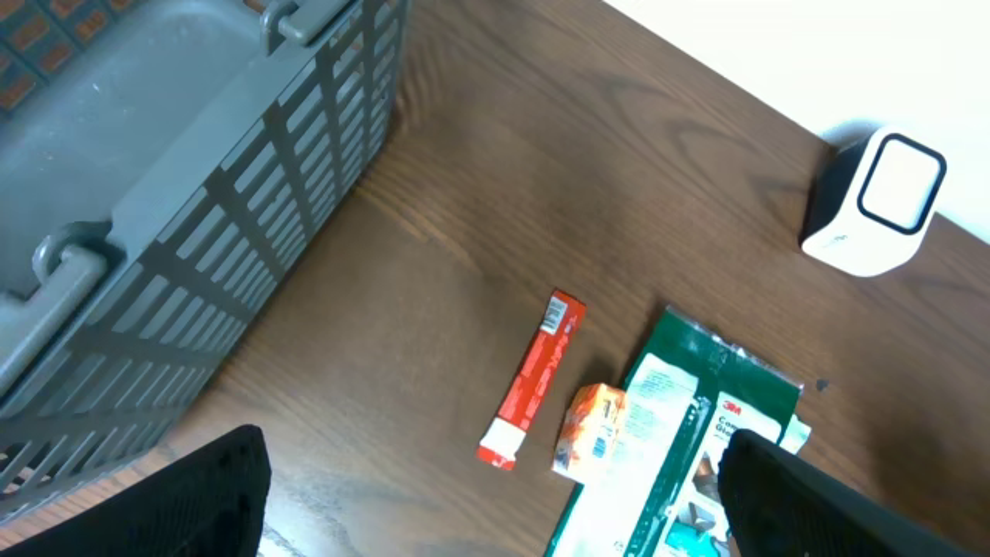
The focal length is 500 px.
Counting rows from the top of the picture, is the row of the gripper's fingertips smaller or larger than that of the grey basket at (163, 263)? larger
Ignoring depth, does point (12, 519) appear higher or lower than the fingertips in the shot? lower
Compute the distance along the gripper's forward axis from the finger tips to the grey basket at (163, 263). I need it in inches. 4.5 inches
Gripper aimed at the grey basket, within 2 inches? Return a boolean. false
